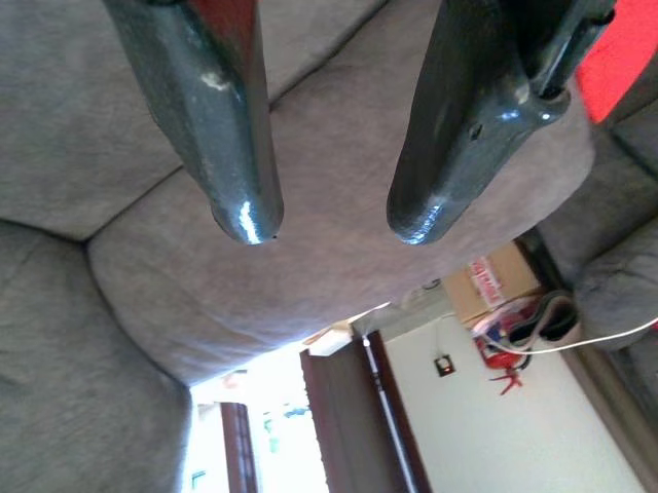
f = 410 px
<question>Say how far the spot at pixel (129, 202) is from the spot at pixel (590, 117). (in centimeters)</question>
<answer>49.7</answer>
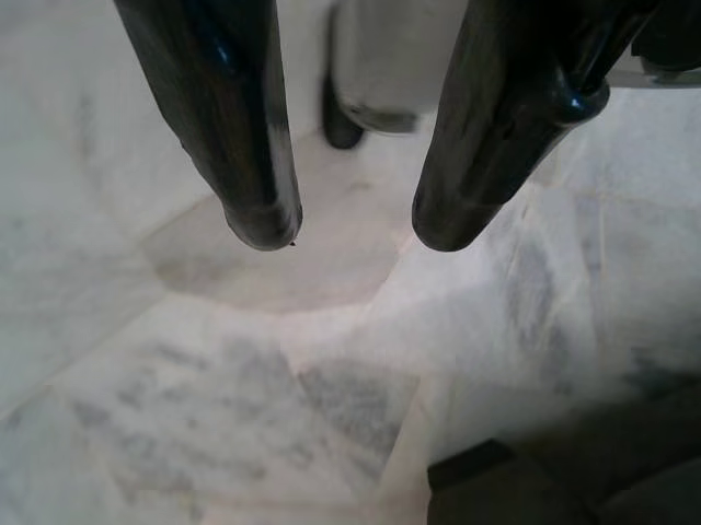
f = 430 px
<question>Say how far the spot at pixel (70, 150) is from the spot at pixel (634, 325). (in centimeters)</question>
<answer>89.6</answer>
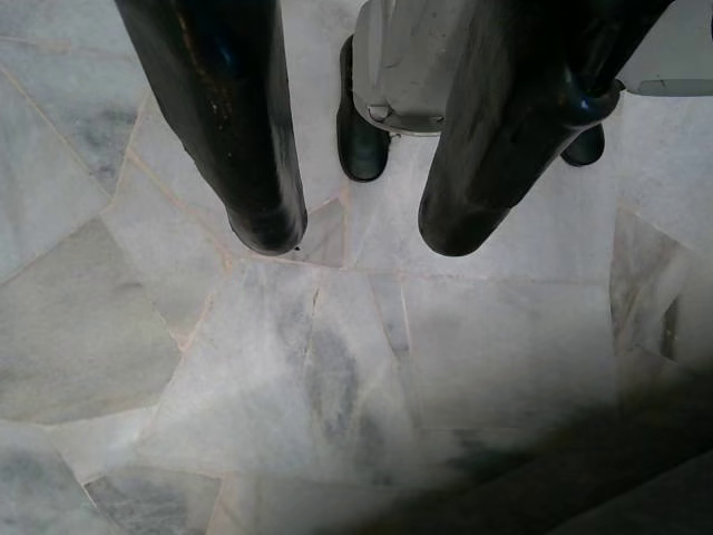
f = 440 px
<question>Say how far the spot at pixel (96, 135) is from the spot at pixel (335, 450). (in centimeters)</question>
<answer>56.0</answer>
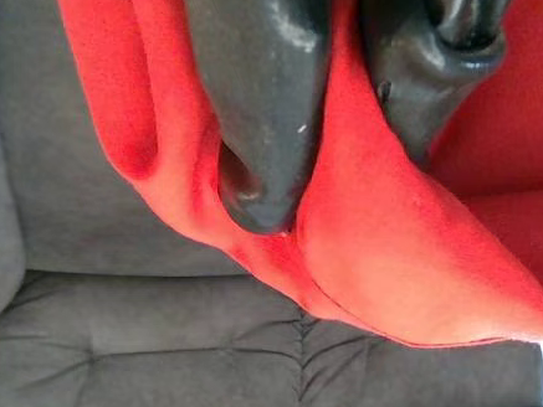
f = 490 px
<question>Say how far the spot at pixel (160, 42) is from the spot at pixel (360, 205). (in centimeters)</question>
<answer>3.9</answer>
